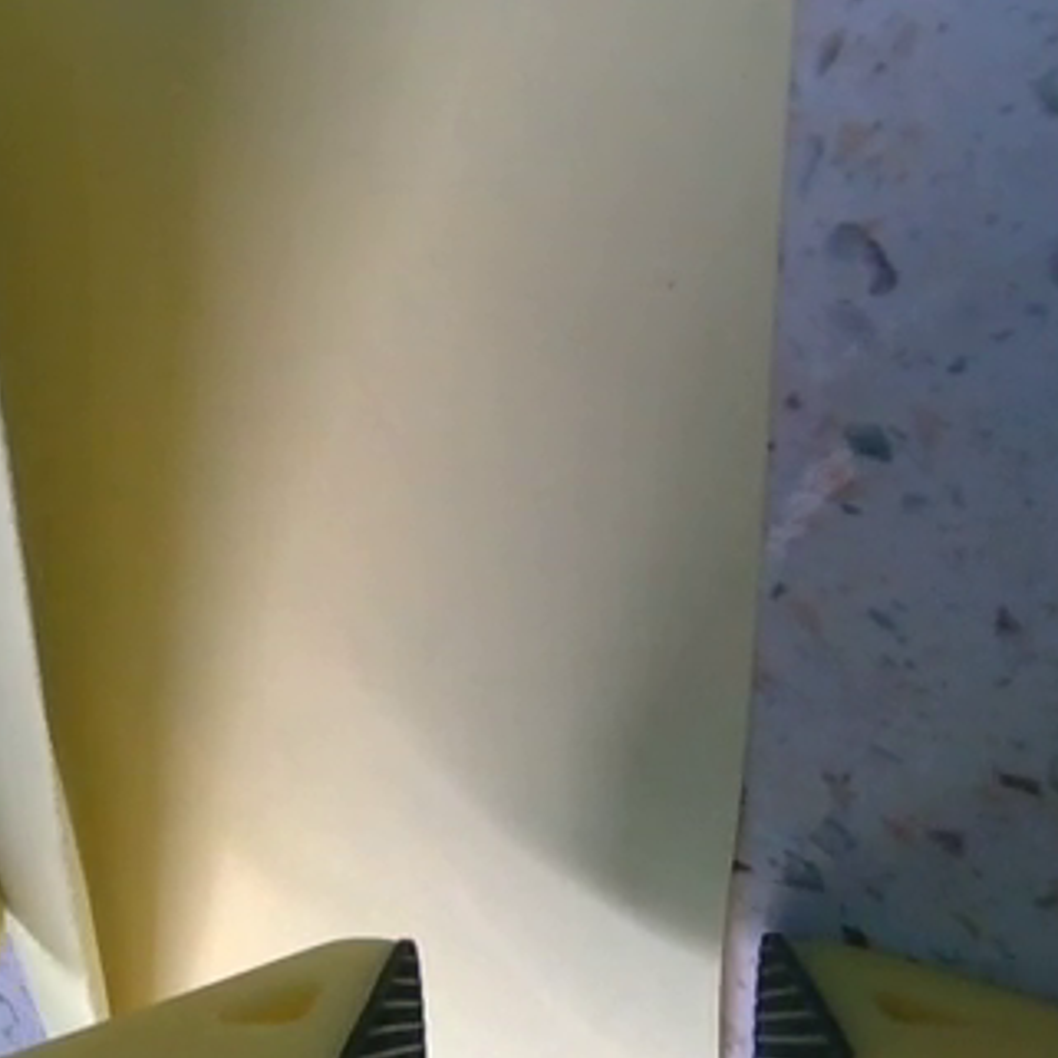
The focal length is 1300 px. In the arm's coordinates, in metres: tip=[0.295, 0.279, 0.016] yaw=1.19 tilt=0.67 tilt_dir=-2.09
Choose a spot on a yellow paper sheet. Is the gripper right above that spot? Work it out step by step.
Yellow paper sheet: at (364, 41)
Where the gripper would land: (662, 938)
Gap right in the picture ≈ -0.025 m
Gap up in the picture ≈ 0.064 m
Picture right, in the arm's axes = (cos(yaw), sin(yaw)) = (cos(1.19), sin(1.19)) = (0.372, 0.928)
Picture up, in the arm's axes = (-sin(yaw), cos(yaw)) = (-0.928, 0.372)
Move = gap right * picture right + gap up * picture up = -0.025 * (0.372, 0.928) + 0.064 * (-0.928, 0.372) = (-0.069, 0.001) m
Target = tip + move = (0.295, 0.279) + (-0.069, 0.001) = (0.226, 0.280) m
Distance to move = sqrt((-0.069)^2 + 0.001^2) = 0.069 m
Lined up (within 0.02 m)? 0.069 >= 0.02, so no
